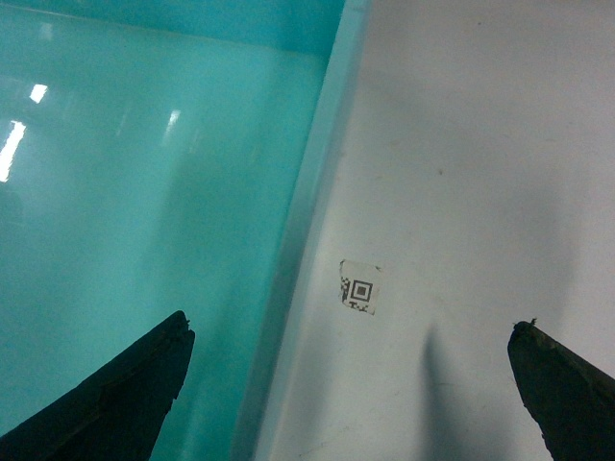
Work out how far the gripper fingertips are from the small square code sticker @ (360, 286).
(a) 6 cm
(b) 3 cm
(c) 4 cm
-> (a) 6 cm
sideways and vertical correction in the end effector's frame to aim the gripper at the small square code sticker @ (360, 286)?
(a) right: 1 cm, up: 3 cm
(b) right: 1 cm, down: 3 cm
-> (b) right: 1 cm, down: 3 cm
